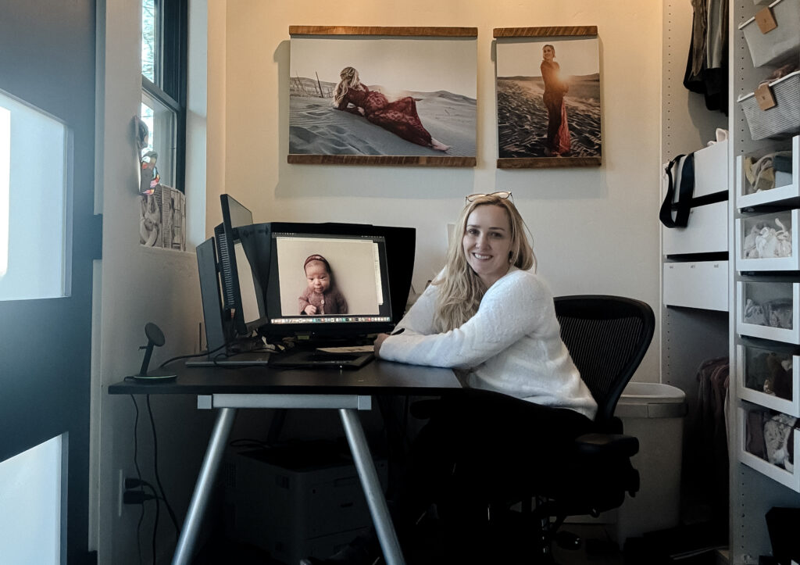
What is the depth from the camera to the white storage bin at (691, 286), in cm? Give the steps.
Opposite edges: (662, 286), (728, 286)
Real size across the view ≈ 24.8 cm
Apparent size = 728 - 662 = 66 px
Focal length ≈ 680 px
Depth = focal length × real size / apparent size = 680 × 24.8 / 66 = 255.5 cm
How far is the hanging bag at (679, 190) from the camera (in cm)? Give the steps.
Opposite edges: (683, 154), (673, 228)
Real size across the view ≈ 29.3 cm
Apparent size = √((683 - 673)² + (228 - 154)²) = 75 px
Depth = focal length × real size / apparent size = 680 × 29.3 / 75 = 265.7 cm
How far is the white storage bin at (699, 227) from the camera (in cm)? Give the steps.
Opposite edges: (662, 228), (728, 228)
Real size across the view ≈ 24.4 cm
Apparent size = 728 - 662 = 66 px
Depth = focal length × real size / apparent size = 680 × 24.4 / 66 = 251.4 cm
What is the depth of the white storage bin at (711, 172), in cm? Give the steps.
Opposite edges: (710, 145), (710, 195)
Real size across the view ≈ 17.9 cm
Apparent size = 195 - 145 = 50 px
Depth = focal length × real size / apparent size = 680 × 17.9 / 50 = 243.4 cm
